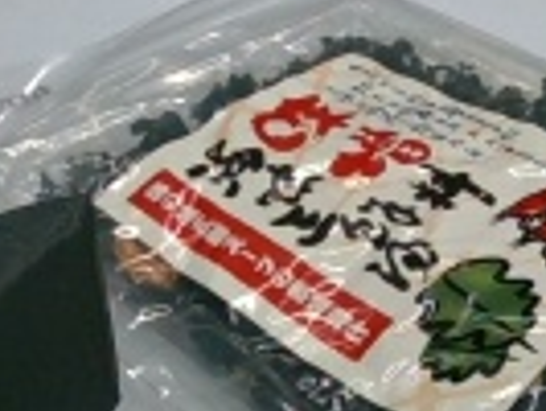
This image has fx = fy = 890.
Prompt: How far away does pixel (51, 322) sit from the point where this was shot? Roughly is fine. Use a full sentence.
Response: Pixel (51, 322) is at a depth of 9cm.

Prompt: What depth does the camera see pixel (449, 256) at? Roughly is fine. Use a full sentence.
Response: The picture puts pixel (449, 256) at a depth of 20cm.

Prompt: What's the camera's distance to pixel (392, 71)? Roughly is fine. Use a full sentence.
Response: In camera coordinates, pixel (392, 71) has a depth of 28cm.

